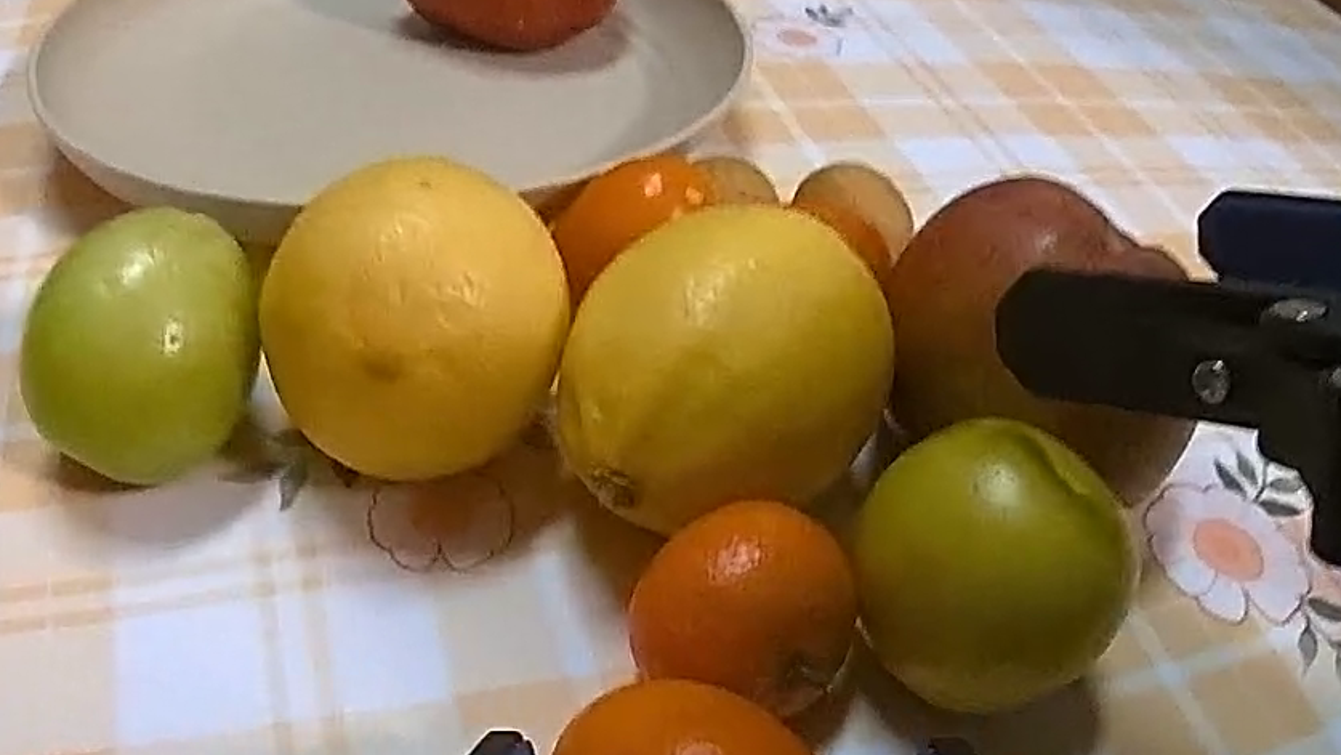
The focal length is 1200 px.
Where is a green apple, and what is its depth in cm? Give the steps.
Position in the image: (997, 560)
Opposite edges: (935, 434), (1046, 693)
Size in pixels = sqrt((1046 - 935)^2 + (693 - 434)^2) = 282 px
True size: about 4.4 cm
Distance from the camera = focal length * true size / size in pixels = 1200 * 4.4 / 282 = 18.7 cm
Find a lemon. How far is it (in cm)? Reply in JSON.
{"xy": [418, 286], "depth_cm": 18.6}
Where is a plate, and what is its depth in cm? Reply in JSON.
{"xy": [231, 69], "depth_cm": 30.9}
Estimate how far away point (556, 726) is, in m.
0.188
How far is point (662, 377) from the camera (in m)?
0.185
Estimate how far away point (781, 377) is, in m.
0.189
